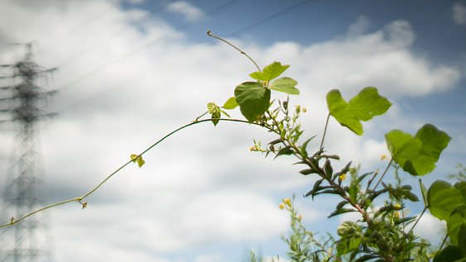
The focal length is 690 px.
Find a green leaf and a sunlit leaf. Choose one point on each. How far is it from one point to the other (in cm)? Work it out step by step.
Green leaf: at (417, 149), depth ≈ 91.2 cm
Sunlit leaf: at (356, 107), depth ≈ 93.0 cm
Difference across the image ≈ 9.5 cm
Depth difference = 93.0 − 91.2 = 1.8 cm
Total distance = √(difference across the image² + depth difference²) = √(9.5² + 1.8²) = 9.7 cm
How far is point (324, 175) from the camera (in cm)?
88.6
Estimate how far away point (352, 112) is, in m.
0.934
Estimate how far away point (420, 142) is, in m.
0.910
